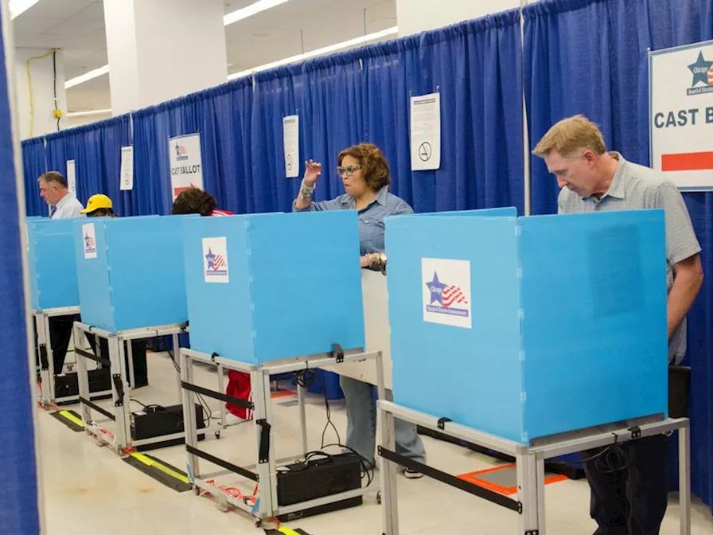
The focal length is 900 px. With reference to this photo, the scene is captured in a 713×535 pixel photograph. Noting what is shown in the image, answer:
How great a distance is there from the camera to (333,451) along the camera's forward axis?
4405 millimetres

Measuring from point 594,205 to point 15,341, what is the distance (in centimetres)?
188

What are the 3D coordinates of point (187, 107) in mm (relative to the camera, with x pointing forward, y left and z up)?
(7142, 1324, 1251)

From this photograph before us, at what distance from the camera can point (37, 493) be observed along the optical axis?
112 centimetres

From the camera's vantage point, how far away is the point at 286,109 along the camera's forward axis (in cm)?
578

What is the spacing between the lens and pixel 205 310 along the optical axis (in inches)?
140

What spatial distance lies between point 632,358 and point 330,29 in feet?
32.2

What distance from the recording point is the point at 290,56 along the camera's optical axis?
1340 cm

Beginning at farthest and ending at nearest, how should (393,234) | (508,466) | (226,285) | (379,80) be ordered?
(379,80), (508,466), (226,285), (393,234)

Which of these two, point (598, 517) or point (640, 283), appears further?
point (598, 517)

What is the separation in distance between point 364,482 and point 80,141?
6.91 m

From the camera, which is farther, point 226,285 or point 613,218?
point 226,285

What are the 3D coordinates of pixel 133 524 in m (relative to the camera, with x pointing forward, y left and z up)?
(3.65, 0.89, -1.03)

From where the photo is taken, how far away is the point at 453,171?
4330 mm

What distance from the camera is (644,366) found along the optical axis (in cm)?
214

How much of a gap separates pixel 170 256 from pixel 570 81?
2.14 m

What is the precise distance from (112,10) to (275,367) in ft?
19.6

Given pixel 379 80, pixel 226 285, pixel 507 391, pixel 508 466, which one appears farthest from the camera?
pixel 379 80

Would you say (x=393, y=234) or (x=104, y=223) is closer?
(x=393, y=234)

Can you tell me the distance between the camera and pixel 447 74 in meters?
4.30

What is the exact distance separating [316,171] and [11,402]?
119 inches

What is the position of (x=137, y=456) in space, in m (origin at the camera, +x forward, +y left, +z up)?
(4.64, 1.11, -0.96)

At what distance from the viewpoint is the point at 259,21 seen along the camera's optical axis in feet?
35.0
